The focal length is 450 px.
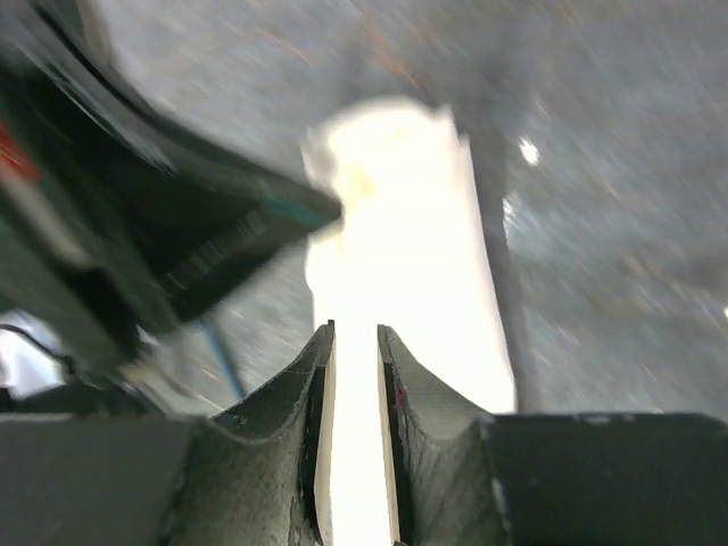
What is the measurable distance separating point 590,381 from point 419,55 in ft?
0.494

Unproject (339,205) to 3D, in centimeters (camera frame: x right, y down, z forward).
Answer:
(-0.9, -2.9, 18.6)

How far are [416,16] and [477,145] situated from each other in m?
0.061

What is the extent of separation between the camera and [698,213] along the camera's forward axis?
142 mm

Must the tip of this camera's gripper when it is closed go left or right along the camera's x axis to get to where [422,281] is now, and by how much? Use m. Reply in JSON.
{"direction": "right", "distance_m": 0.030}

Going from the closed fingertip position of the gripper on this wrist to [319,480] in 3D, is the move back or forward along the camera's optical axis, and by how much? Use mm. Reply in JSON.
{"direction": "back", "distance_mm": 69}

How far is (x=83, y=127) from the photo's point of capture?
10.7 centimetres

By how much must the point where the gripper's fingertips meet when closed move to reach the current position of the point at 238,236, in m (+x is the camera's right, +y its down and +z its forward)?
(-0.043, -0.034, 0.012)

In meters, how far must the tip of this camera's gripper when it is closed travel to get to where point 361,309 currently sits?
0.080

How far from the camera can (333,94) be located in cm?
21.9

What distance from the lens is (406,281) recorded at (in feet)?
0.688

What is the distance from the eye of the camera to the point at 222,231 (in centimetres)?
15.5

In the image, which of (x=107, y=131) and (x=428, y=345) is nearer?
(x=107, y=131)

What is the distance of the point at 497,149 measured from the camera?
0.579 ft

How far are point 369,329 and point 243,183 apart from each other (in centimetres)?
10.8

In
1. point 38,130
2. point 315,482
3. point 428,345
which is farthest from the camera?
point 428,345

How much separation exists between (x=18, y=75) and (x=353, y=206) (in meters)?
0.139

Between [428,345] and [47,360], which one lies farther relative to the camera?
[47,360]

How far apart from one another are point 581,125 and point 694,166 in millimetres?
37

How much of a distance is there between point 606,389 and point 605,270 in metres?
0.046

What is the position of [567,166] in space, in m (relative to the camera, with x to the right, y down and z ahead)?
(0.075, -0.039, 0.163)

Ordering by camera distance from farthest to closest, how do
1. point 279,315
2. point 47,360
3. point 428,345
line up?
point 47,360, point 279,315, point 428,345

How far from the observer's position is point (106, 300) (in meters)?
0.131

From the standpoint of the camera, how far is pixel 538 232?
17.3cm

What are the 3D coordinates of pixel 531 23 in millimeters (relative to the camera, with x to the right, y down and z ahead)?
(62, -92, 161)

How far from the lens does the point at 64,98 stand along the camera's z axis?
0.101 metres
